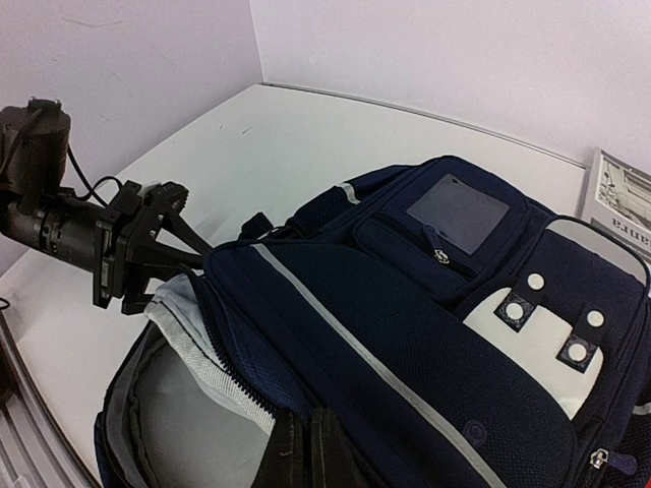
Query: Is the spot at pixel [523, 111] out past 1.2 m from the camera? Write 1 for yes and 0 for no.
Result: 0
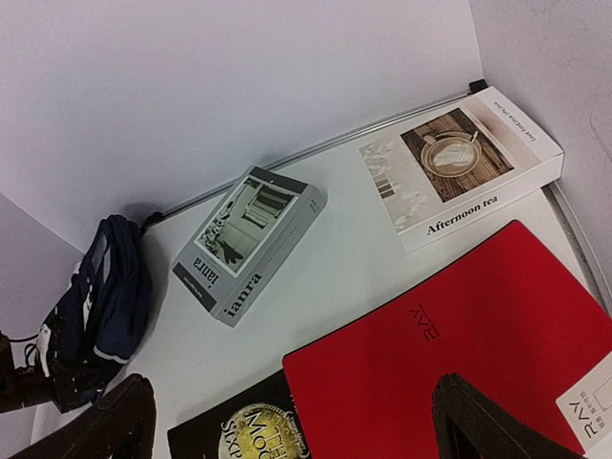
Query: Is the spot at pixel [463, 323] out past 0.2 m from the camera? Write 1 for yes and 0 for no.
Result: 1
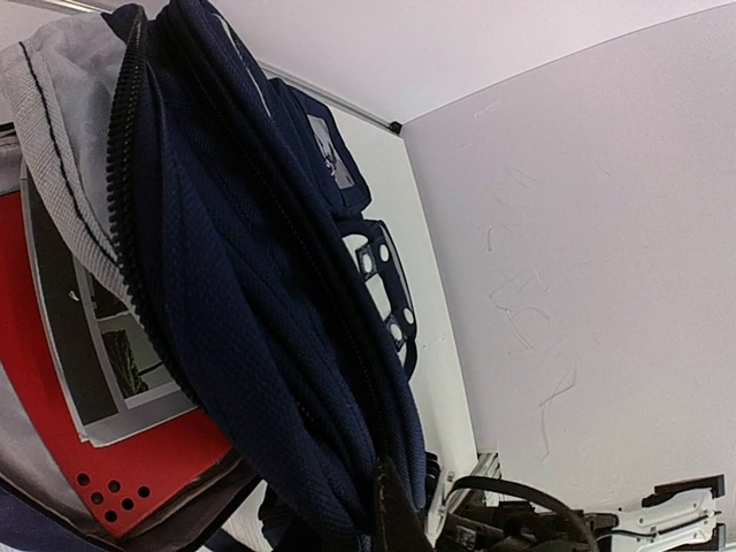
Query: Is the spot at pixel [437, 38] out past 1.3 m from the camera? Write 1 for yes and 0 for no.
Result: 0
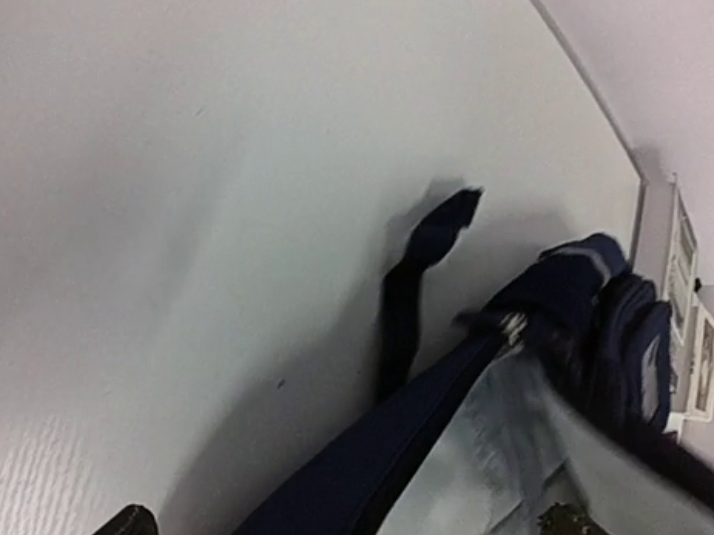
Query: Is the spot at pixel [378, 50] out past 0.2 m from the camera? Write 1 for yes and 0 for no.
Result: 1
